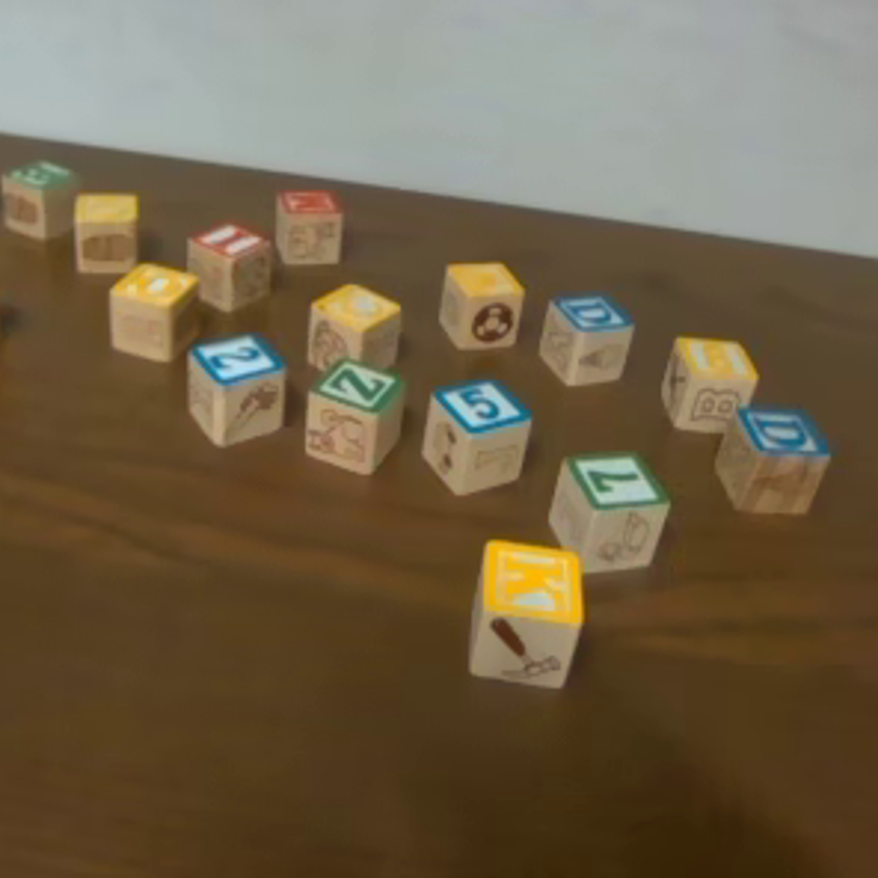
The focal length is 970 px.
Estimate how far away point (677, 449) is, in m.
0.411
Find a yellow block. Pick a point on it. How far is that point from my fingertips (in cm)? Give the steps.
Where the fingertips would meet: at (389, 693), depth ≈ 9.5 cm
Yellow block: at (535, 591), depth ≈ 28.9 cm
Forward = object depth − fingertip depth = 28.9 − 9.5 = 19.4 cm
Right of the fingertips ≈ 4.4 cm
Down from the fingertips ≈ 4.1 cm
Straight-line distance = √(forward² + right² + down²) = √(19.4² + 4.4² + 4.1²) = 20.3 cm
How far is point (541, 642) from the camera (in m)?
0.288
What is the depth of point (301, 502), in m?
0.357
